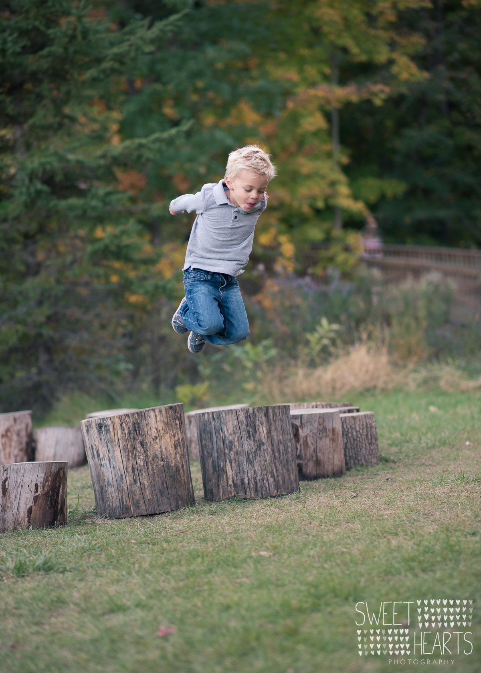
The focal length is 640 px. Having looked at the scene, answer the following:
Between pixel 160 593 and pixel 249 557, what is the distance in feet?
1.82

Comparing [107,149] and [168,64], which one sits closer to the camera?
[107,149]

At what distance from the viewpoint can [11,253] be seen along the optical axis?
31.7 feet

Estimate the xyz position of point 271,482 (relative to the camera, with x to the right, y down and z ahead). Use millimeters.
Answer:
(227, 1053, 4645)

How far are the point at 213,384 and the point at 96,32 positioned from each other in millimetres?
5339

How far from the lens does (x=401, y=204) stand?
21703mm

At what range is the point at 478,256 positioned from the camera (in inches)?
648

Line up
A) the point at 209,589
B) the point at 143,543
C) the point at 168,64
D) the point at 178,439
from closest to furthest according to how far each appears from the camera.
1. the point at 209,589
2. the point at 143,543
3. the point at 178,439
4. the point at 168,64

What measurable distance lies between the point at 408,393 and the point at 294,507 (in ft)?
17.2

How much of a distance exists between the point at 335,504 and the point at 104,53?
7131mm

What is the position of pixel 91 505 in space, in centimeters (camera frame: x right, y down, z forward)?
(-117, 133, 505)

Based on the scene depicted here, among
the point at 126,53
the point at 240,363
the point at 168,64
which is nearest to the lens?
the point at 126,53

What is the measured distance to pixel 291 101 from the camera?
655 inches

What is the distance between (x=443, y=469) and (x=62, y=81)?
7352 millimetres

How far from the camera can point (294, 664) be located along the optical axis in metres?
2.40

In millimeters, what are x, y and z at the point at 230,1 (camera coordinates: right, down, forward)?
(-238, -8129, 15586)

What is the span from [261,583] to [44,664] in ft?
3.37

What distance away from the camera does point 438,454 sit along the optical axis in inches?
229

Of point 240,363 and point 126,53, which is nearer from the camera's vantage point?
point 126,53

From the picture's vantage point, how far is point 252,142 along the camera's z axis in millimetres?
15430

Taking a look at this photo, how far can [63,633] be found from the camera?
2.78 m

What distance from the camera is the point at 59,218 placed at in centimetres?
948
